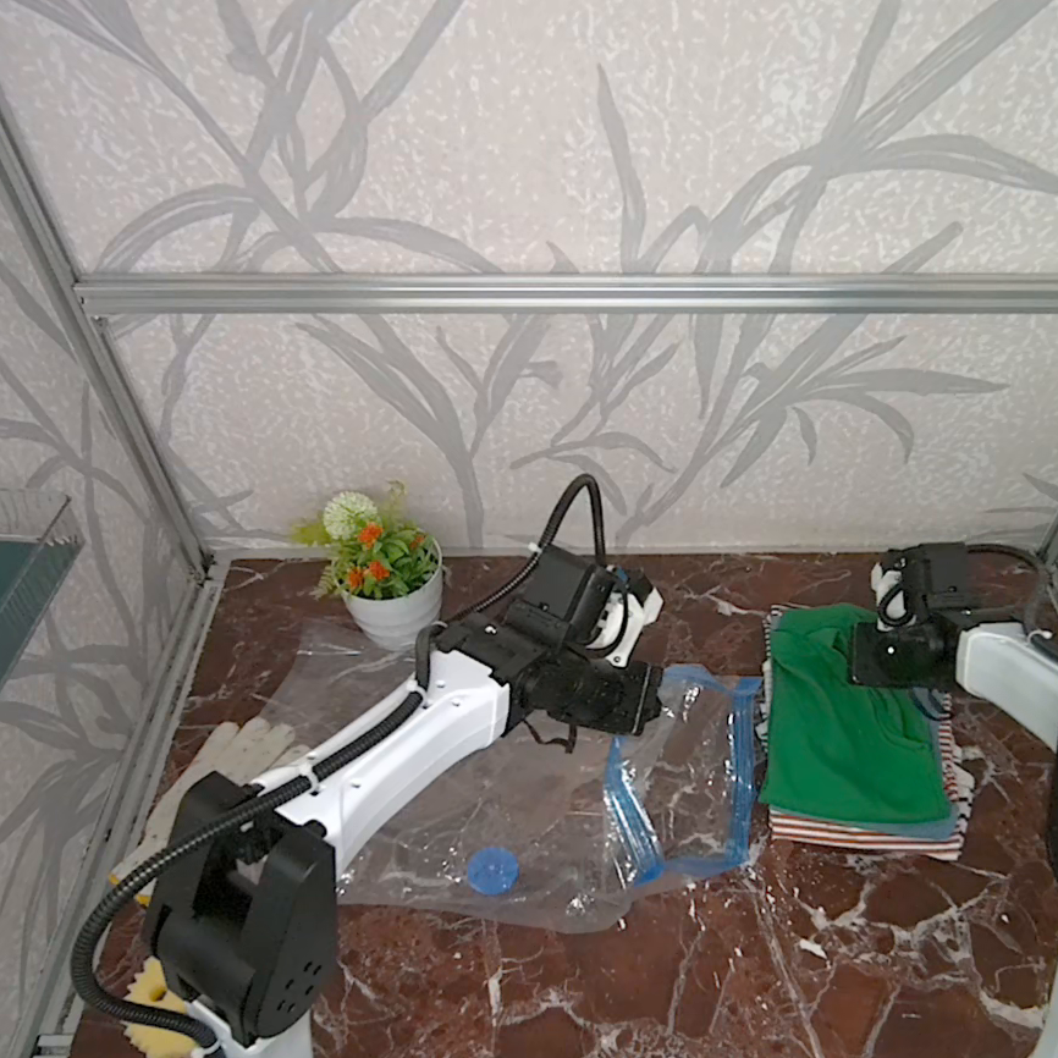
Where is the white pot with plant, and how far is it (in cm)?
(387, 574), 101.2 cm
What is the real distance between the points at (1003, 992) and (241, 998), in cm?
71.6
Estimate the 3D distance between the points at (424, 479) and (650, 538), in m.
0.32
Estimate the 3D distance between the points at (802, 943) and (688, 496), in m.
0.59
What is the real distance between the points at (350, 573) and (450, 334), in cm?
29.6
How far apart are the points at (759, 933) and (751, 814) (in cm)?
12.0
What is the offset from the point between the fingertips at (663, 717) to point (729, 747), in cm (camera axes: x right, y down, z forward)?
8.0, 4.1, 10.3
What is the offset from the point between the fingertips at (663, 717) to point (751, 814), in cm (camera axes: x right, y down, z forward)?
10.0, 10.9, 8.3
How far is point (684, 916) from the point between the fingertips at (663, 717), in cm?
21.5
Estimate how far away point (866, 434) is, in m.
1.14
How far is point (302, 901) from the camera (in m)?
0.47
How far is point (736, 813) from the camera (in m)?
0.96
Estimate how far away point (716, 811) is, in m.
0.99
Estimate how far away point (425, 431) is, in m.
1.12
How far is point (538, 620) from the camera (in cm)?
69.1
